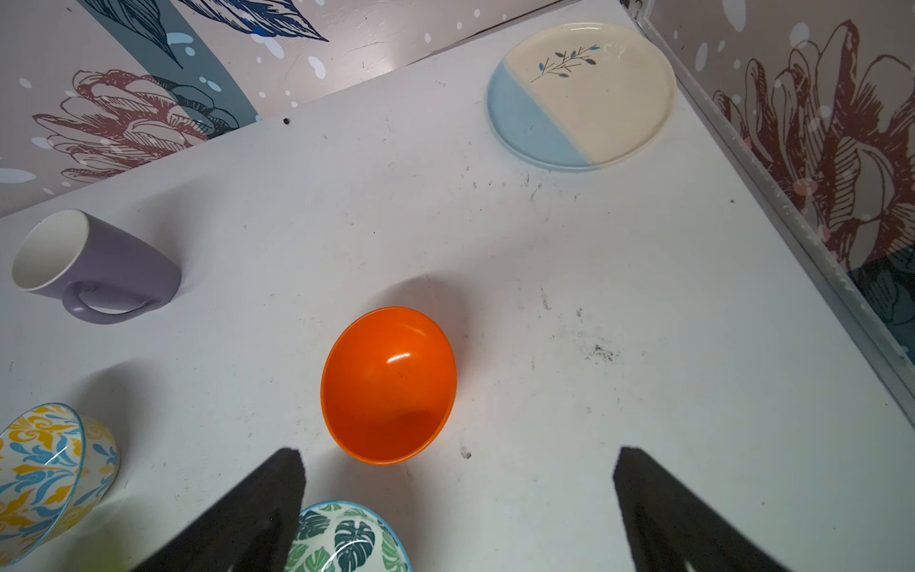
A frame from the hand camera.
Q: Distance, please: fingertips to the green-leaf print bowl at (x=344, y=539). Answer in a sentence.
A: From the fingertips, the distance to the green-leaf print bowl at (x=344, y=539) comes to 238mm.
Q: How big is the sideways gap from the hand to the cream-and-blue plate at (x=579, y=98), and which way? Answer in a sentence.
A: The off-center distance of the cream-and-blue plate at (x=579, y=98) from the gripper centerline is 140mm to the right.
Q: Is it an upward or downward move in the gripper's image to point at the cream-and-blue plate at (x=579, y=98)? Answer in a sentence.
A: To face the cream-and-blue plate at (x=579, y=98) head-on, the arm should shift in its camera frame up.
Q: Measure how far the top orange bowl at (x=389, y=380) is from the gripper's fingertips. Answer in a sentence.
A: Distance from the claw tips to the top orange bowl at (x=389, y=380) is estimated at 216mm.
Q: How far in front of the tool tip does the cream-and-blue plate at (x=579, y=98) sit along the gripper's axis, ignoring sideways offset? Answer in a sentence.
A: Only counting the approach direction, the cream-and-blue plate at (x=579, y=98) is forward of the fingertip plane by 366mm.
